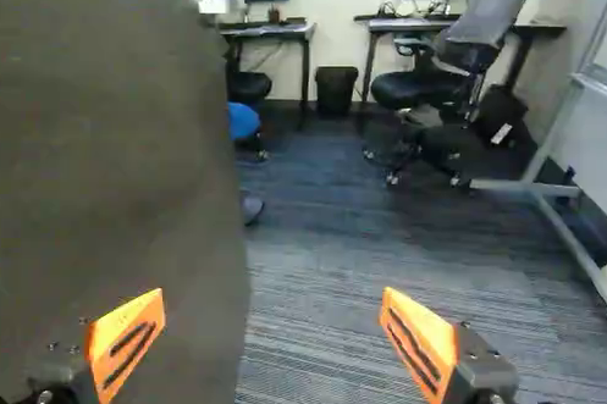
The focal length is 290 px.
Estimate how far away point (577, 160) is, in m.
1.607
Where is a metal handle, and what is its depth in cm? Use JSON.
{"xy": [220, 3], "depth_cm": 53.1}
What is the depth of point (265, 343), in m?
1.076
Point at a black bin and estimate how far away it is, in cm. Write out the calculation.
Pixel: (336, 89)
Edges: (316, 91), (352, 91)
Span in pixels = 352 - 316 = 36 px
True span ≈ 32.0 cm
Depth = focal length * true span / span in pixels = 290 * 32.0 / 36 = 257.8 cm
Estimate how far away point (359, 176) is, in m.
1.942
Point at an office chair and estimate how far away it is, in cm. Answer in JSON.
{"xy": [451, 60], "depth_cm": 162.3}
